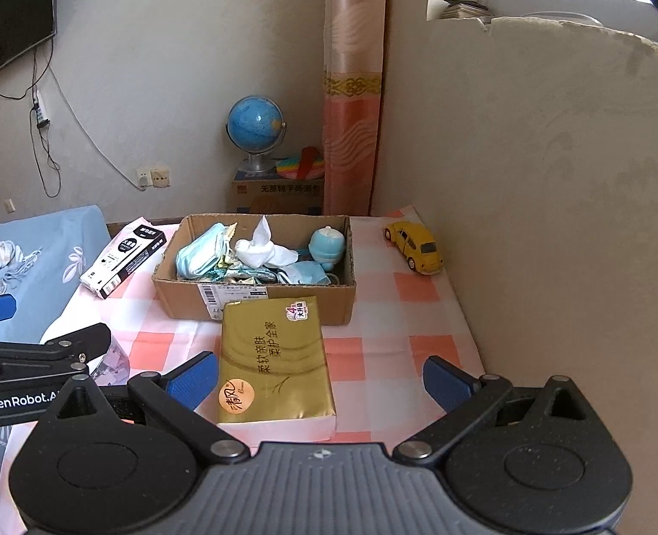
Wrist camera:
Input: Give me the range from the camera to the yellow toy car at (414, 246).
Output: ~43.9cm
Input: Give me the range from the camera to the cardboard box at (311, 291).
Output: ~32.1cm
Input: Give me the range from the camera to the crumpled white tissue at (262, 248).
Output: ~35.3cm
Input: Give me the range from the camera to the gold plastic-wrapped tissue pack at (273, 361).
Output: ~25.6cm
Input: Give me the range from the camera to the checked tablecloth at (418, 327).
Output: ~36.7cm
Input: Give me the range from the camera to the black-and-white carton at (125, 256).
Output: ~42.4cm
